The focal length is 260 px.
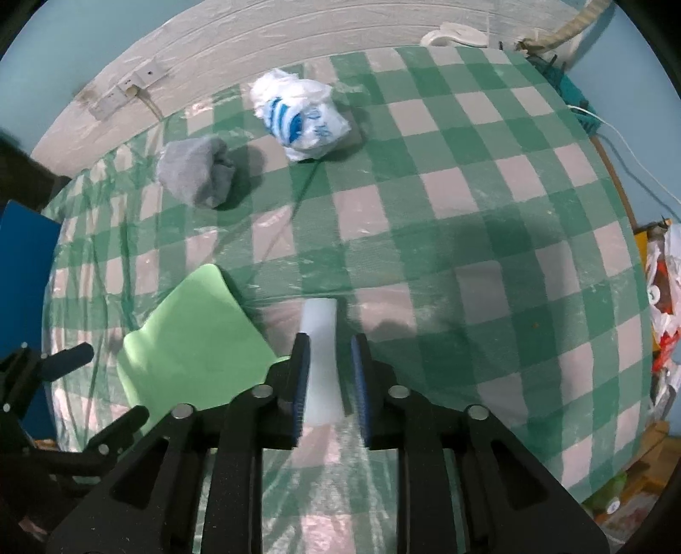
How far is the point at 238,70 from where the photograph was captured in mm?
559

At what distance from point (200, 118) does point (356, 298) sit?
0.21 meters

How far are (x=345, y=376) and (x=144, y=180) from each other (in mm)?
249

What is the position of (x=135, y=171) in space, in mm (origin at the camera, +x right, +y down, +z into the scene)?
(-200, -107, 200)

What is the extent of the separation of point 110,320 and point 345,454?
0.22 meters

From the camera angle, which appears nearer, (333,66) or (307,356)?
(307,356)

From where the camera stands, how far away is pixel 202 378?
0.497ft

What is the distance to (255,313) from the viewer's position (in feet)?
0.52

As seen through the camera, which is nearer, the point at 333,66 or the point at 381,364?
the point at 381,364

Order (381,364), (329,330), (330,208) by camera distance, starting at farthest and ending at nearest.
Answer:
1. (330,208)
2. (329,330)
3. (381,364)

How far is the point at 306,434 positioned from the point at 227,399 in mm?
55

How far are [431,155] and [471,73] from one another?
110mm

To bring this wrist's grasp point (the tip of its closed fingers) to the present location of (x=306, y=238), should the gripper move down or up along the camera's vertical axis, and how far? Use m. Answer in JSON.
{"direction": "up", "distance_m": 0.060}

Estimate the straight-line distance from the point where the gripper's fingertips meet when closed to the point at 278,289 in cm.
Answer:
5.3

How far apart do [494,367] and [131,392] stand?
262 mm

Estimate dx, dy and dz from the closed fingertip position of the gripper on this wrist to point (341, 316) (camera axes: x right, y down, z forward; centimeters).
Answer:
(0.6, -1.3, 2.0)

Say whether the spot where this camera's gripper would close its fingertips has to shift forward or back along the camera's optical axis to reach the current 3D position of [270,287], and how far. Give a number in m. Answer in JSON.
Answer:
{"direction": "forward", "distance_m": 0.032}

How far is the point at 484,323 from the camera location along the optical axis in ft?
0.43

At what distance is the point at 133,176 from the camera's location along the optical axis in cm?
20.0

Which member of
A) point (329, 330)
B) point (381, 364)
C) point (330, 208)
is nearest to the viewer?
point (381, 364)

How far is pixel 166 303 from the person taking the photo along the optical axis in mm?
170

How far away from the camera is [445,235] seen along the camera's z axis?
0.15 metres

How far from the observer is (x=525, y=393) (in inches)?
4.43

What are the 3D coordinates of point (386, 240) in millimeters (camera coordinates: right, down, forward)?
(35, -21, 154)

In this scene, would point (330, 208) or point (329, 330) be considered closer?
point (329, 330)

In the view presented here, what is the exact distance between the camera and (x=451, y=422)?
0.219 ft

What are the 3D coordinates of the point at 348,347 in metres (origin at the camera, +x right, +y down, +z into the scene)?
(0.011, 0.040, 0.143)
